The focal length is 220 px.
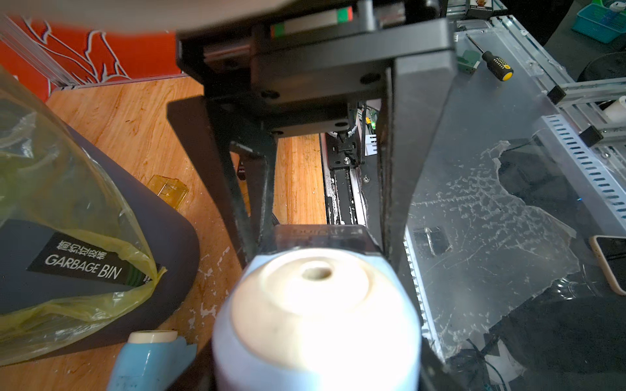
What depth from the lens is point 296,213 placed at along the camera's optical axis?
1.266 ft

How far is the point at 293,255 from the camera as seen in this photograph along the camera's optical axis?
0.077m

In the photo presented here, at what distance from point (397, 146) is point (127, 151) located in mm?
599

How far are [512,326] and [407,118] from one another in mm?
374

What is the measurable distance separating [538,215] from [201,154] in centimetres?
49.4

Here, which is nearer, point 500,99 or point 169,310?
point 169,310

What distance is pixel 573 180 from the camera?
0.385 meters

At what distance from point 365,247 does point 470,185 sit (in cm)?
39.7

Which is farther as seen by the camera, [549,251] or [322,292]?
[549,251]

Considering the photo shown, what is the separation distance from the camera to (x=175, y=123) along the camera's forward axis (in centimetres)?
8.9

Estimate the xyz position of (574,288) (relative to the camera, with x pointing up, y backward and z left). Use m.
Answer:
(-0.131, -0.309, -0.363)

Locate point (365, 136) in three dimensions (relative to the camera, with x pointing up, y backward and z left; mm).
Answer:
(104, -458, -102)

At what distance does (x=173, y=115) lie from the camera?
0.088 metres

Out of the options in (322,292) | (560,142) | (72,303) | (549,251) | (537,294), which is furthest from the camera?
(560,142)

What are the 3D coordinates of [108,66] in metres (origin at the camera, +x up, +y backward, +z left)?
(0.325, -0.620, 0.592)

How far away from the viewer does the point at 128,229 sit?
7.59 inches

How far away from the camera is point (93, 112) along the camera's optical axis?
1.781 ft

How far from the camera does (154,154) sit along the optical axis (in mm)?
468

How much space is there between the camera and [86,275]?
190 millimetres

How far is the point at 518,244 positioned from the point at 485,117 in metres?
0.255

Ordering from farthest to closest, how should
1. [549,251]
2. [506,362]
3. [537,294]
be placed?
[549,251]
[537,294]
[506,362]

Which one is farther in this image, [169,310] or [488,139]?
[488,139]

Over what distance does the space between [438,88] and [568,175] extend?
52.1 centimetres
